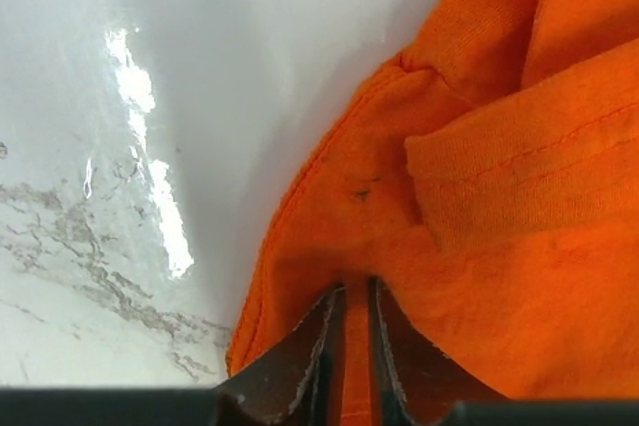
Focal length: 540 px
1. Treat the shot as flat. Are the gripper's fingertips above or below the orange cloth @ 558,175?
below
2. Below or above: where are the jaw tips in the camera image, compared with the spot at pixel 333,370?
above
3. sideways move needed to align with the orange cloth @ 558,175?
0.043m to the right
